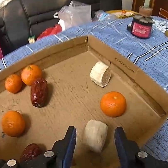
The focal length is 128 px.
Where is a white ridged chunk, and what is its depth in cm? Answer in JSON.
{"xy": [96, 138], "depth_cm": 12.6}
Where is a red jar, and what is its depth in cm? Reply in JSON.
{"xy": [141, 28], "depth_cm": 28.7}
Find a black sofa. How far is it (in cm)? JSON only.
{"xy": [54, 5], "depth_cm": 77.4}
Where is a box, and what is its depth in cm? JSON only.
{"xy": [129, 73], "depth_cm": 19.0}
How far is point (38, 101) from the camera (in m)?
0.16
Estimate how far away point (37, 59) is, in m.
0.20
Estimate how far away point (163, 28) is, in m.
0.36
